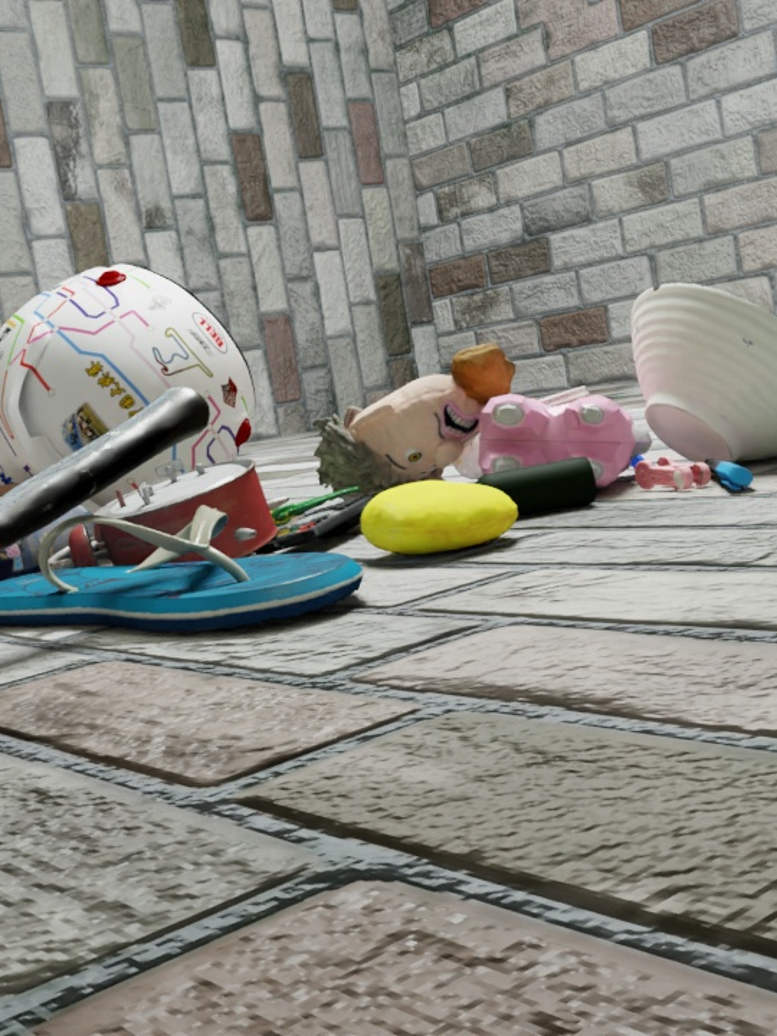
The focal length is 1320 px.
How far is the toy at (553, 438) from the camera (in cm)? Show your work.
Endpoints: (478, 425), (649, 445)
Real span ~ 12.8 cm
Span in pixels = sqrt((649 - 478)**2 + (445 - 425)**2) = 172 px
Depth = focal length * real span / span in pixels = 1320 * 12.8 / 172 = 98.2 cm
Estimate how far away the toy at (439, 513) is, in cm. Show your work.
Endpoints: (360, 527), (516, 504)
Real span ~ 9.3 cm
Span in pixels = sqrt((516 - 360)**2 + (527 - 504)**2) = 158 px
Depth = focal length * real span / span in pixels = 1320 * 9.3 / 158 = 77.7 cm
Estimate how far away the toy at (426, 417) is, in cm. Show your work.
Endpoints: (318, 478), (512, 383)
Real span ~ 16.6 cm
Span in pixels = sqrt((512 - 318)**2 + (478 - 383)**2) = 216 px
Depth = focal length * real span / span in pixels = 1320 * 16.6 / 216 = 101.4 cm
